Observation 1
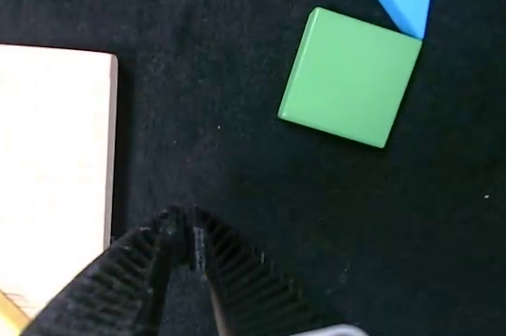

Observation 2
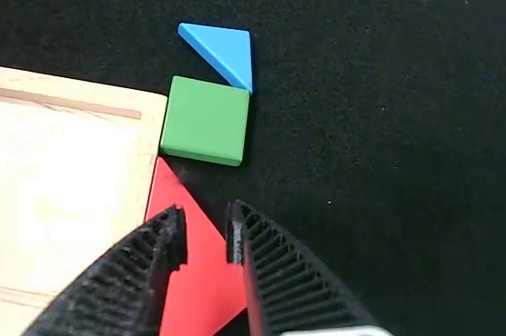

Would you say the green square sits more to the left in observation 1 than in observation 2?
no

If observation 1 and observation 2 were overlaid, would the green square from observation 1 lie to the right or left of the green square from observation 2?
right

